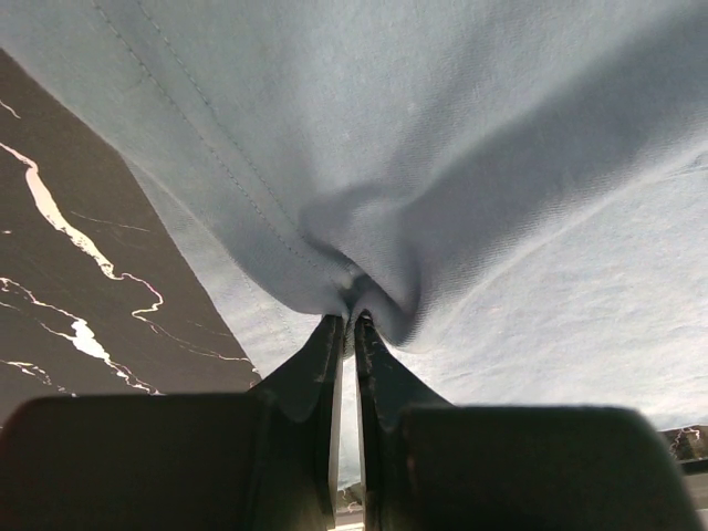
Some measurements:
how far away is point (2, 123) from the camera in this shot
116 mm.
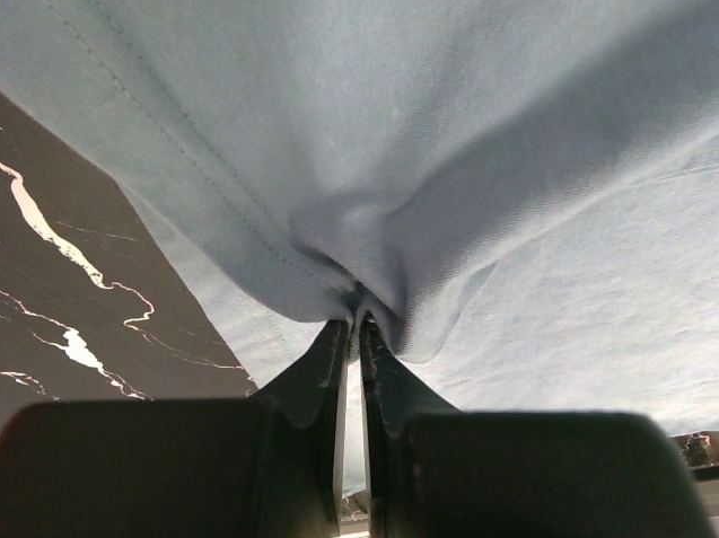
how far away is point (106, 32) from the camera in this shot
96 mm.
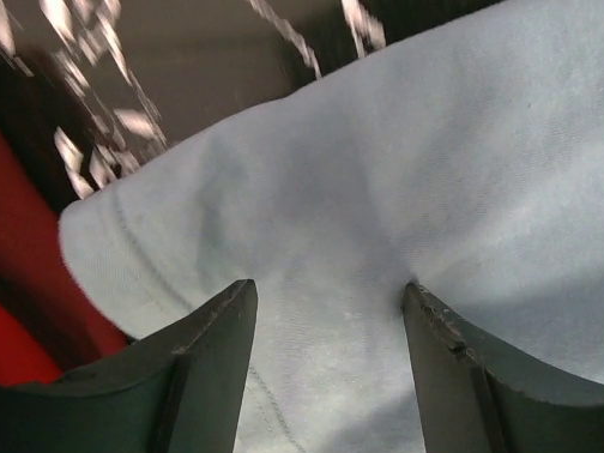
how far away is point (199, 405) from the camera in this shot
94 mm.
